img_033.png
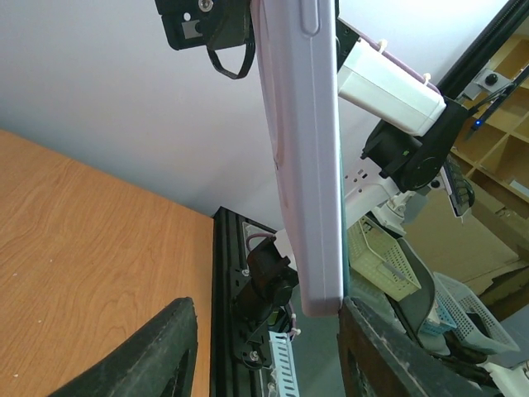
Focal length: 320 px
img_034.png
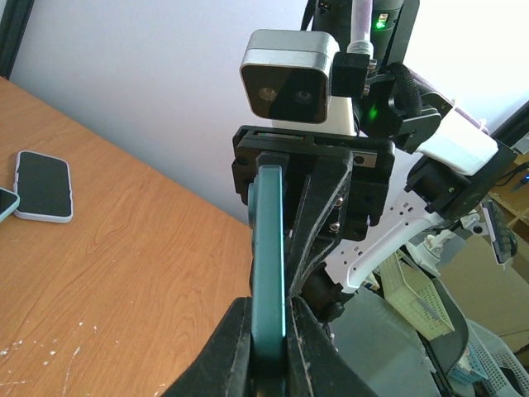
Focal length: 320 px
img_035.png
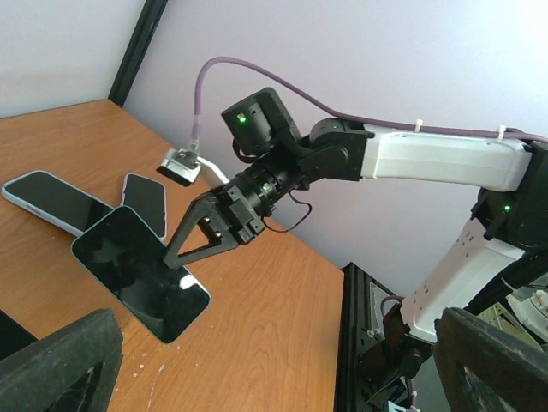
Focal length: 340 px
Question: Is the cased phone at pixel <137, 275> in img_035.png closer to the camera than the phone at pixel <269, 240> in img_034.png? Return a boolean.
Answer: false

